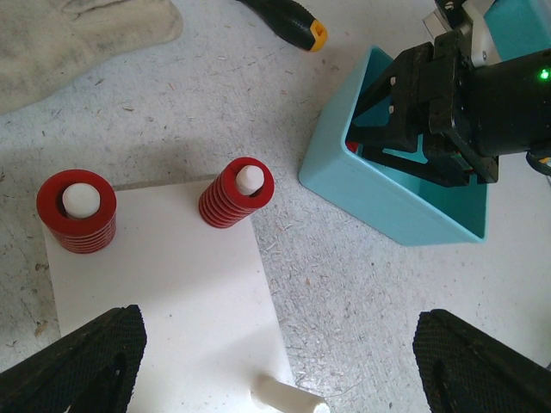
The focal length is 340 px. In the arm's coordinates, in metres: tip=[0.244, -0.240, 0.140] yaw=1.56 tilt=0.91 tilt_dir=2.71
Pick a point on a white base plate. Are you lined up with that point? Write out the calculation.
White base plate: pixel (194, 277)
Spot straight below the gripper: (189, 332)
Error right in the image ≈ 0.000 m
Error up in the image ≈ 0.032 m
Image right, in the arm's axes = (cos(yaw), sin(yaw)) = (cos(1.56), sin(1.56)) = (0.011, 1.000)
Image up, in the arm's axes = (-sin(yaw), cos(yaw)) = (-1.000, 0.011)
Move = error right × image right + error up × image up = 0.000 × (0.011, 1.000) + 0.032 × (-1.000, 0.011) = (-0.032, 0.000) m
New position = tip + move = (0.244, -0.240) + (-0.032, 0.000) = (0.212, -0.240) m
Length of the move = √((-0.032)² + 0.000²) = 0.032 m
Lined up (within 0.02 m)? 0.032 ≥ 0.02, so no
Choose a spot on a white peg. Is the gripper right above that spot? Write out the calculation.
White peg: pixel (81, 200)
Spot straight below the gripper: (189, 332)
Error right in the image ≈ -0.063 m
Error up in the image ≈ 0.050 m
Image right, in the arm's axes = (cos(yaw), sin(yaw)) = (cos(1.56), sin(1.56)) = (0.011, 1.000)
Image up, in the arm's axes = (-sin(yaw), cos(yaw)) = (-1.000, 0.011)
Move = error right × image right + error up × image up = -0.063 × (0.011, 1.000) + 0.050 × (-1.000, 0.011) = (-0.051, -0.062) m
New position = tip + move = (0.244, -0.240) + (-0.051, -0.062) = (0.193, -0.302) m
Length of the move = √((-0.051)² + (-0.062)²) = 0.080 m
Lined up (within 0.02 m)? 0.080 ≥ 0.02, so no
